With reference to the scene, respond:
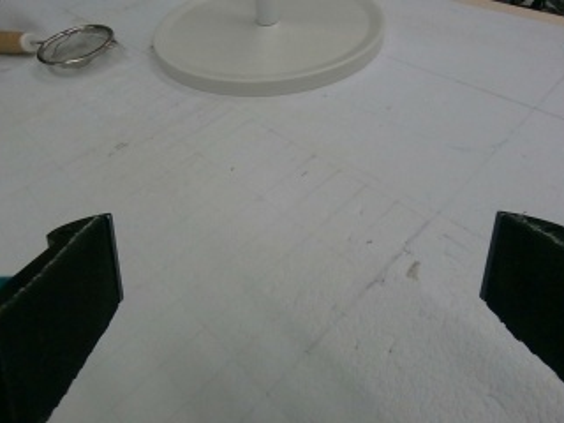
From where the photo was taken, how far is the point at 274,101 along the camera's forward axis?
28.0 centimetres

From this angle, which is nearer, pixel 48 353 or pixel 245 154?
pixel 48 353

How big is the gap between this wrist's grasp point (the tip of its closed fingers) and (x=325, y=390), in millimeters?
73

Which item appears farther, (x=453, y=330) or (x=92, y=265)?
(x=453, y=330)

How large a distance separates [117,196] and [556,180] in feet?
0.81

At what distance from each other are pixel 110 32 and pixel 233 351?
337mm

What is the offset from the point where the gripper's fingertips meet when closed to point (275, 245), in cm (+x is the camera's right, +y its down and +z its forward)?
(-0.5, 1.1, 8.2)

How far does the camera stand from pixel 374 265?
0.606ft

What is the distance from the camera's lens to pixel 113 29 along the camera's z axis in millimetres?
383

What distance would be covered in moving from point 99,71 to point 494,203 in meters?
0.32

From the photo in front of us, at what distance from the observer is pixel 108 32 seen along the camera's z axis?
358 mm

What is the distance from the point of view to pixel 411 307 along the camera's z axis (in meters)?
0.17

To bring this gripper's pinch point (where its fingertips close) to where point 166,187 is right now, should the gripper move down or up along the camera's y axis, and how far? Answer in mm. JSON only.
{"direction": "up", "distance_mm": 21}

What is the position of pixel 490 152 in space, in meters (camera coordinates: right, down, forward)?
(0.123, -0.035, 0.233)

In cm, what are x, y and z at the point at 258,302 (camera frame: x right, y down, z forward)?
(-1.1, 4.1, 17.3)

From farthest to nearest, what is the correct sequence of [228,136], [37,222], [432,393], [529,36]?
[529,36] → [228,136] → [37,222] → [432,393]

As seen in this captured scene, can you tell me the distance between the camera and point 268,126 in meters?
0.26

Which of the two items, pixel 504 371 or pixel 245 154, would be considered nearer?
pixel 504 371

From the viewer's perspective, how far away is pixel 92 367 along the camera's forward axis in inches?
6.10

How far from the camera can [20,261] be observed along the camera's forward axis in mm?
193

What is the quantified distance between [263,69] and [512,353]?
0.24m

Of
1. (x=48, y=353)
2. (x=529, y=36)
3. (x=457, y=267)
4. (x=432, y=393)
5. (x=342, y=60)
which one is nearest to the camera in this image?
(x=48, y=353)

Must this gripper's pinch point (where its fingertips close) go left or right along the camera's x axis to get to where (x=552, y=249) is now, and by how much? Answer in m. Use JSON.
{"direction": "right", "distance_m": 0.049}

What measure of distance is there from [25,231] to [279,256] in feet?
0.47

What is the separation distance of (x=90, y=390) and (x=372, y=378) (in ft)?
0.37

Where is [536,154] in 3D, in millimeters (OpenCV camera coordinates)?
(148, -33, 231)

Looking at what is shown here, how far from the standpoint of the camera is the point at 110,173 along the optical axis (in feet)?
0.77
